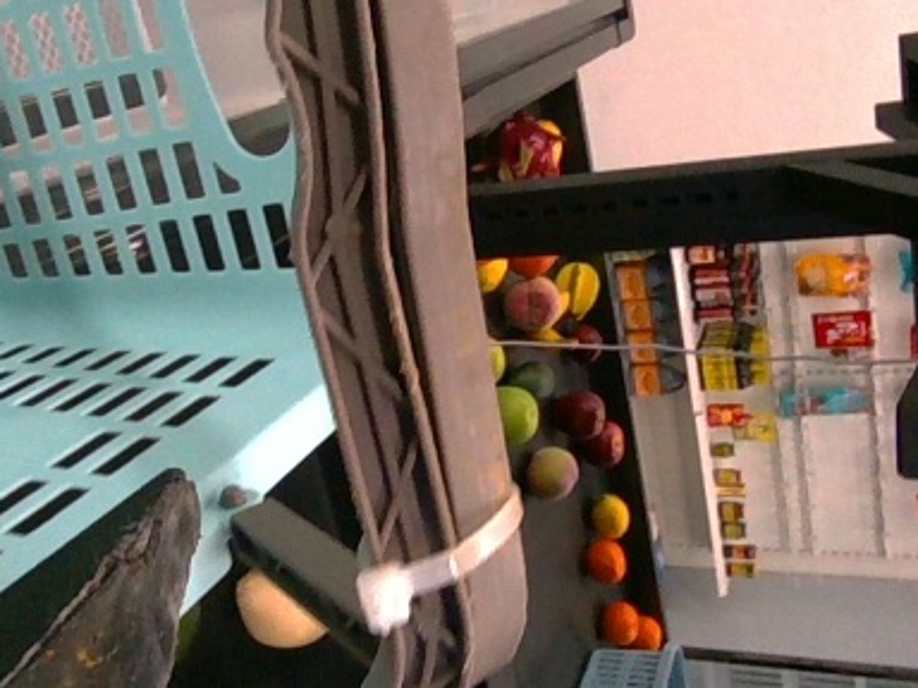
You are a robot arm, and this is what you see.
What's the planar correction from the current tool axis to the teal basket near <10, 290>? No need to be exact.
Move the gripper 20 centimetres to the left and 12 centimetres down.
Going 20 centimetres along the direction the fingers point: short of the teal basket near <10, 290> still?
yes
